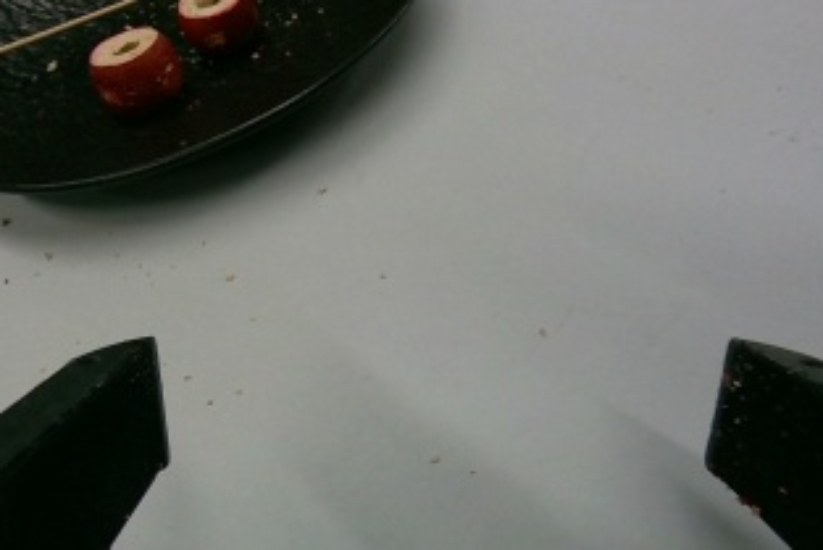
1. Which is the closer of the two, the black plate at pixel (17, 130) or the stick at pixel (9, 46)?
The black plate is in front.
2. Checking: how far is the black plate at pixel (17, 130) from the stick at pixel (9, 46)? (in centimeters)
It comes to 6.5 centimeters.
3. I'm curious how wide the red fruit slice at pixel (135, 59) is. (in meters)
Best guess: 0.028 meters.
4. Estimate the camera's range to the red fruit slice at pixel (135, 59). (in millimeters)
Estimated at 190 millimeters.
